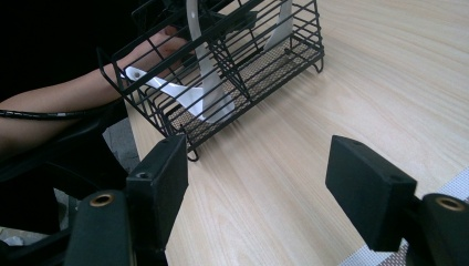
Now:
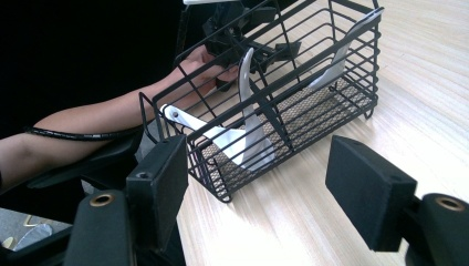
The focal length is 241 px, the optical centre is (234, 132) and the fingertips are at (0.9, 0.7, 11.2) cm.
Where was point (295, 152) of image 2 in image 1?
[253, 103]
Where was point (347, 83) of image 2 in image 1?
[297, 41]
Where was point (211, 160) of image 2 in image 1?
[176, 120]
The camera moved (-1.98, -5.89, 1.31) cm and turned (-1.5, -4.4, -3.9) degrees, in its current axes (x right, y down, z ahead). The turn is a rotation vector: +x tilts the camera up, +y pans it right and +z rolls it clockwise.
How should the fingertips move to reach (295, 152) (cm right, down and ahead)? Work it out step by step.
Match in image 1: (253, 103)
Lens distortion: small
Without the rotation = (253, 103) rotated by (1.5, 4.4, 3.9) degrees = (274, 98)
Shift in y = 98 - 152 = -54 px
Pixels from centre = 98 - 132 = -34 px
Depth = (focal length * move down - pixels from centre * move ahead) / shift = (241 * (-5.89) - (-34) * 1.31) / (-54) = (-1419.49 - (-44.54)) / (-54) = -1374.95 / (-54) = 25.5 cm
Right of the camera = (x - centre x) * depth / focal length = (295 - 234) * 25.5 / 241 = 6.5 cm
Down from the camera = (y - centre y) * depth / focal length = (152 - 132) * 25.5 / 241 = 2.1 cm
Offset = (right, down, depth) - fingertips = (6.5, 2.1, 25.5) - (0.9, 0.7, 11.2) = (5.6, 1.4, 14.3) cm
Is that point where the fingertips would close? no
